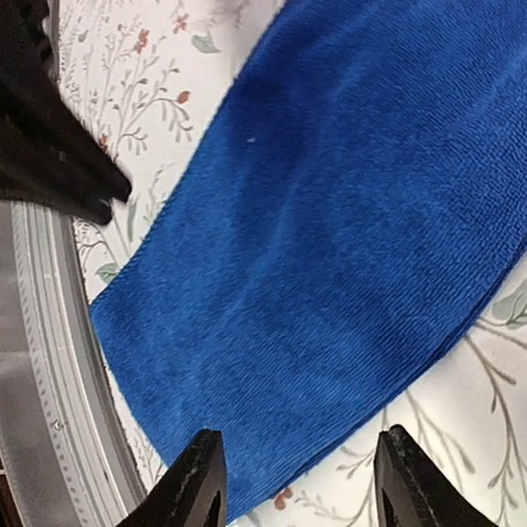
The blue cloth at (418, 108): how far in front of the fingers, along the direction the hand points? [cm]
=> Approximately 6.1 centimetres.
Q: lateral offset of the blue cloth from the end effector's fingertips. [cm]
=> 3.7 centimetres to the right to line up with the blue cloth.
